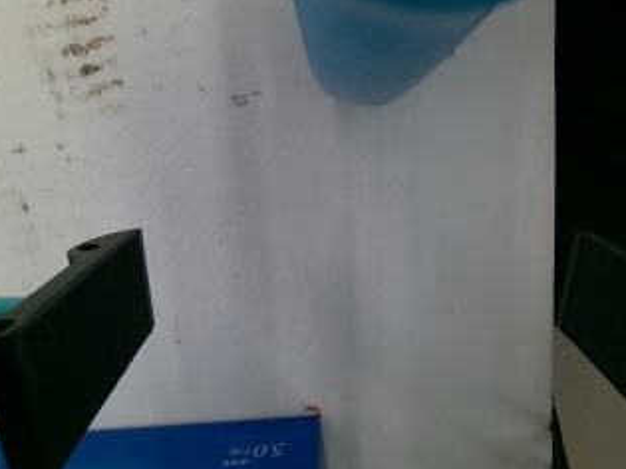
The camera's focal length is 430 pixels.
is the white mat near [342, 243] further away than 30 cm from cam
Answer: no
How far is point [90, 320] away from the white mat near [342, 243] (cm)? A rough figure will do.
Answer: 18 cm
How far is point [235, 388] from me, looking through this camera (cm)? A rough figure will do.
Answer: 27 cm
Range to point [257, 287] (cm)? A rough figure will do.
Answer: 25 cm
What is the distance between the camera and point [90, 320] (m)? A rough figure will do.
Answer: 0.08 m
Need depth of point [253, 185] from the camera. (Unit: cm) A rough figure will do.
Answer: 24 cm
